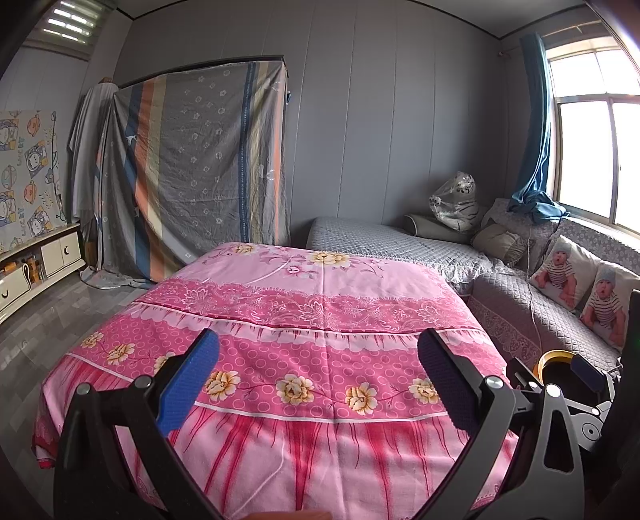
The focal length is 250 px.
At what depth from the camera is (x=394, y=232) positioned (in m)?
1.89

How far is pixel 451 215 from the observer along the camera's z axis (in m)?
1.83

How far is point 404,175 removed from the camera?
198.4 cm

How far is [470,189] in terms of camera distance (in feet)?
5.66

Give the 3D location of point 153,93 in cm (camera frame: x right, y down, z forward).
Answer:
(-123.4, -123.1, 118.0)

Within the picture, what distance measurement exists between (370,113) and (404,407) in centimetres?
213.1

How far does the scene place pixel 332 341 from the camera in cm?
37.4

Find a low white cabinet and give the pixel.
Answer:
(36, 268)

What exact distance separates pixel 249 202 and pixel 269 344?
131.5cm

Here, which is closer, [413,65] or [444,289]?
[444,289]

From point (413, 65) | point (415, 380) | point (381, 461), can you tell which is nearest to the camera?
point (381, 461)

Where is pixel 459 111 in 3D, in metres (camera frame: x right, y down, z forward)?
(1.338, -1.425, 1.760)

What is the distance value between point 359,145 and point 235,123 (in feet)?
3.40

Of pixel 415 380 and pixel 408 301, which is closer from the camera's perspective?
pixel 415 380

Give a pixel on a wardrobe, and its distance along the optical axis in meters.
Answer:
[192, 168], 1.409 meters

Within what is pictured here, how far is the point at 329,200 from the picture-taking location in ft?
6.72

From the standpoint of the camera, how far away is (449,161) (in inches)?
76.00

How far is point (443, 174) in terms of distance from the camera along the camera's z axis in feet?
6.48

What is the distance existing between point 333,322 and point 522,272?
1.57 m

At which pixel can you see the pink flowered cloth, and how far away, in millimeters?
[312,320], 424 millimeters
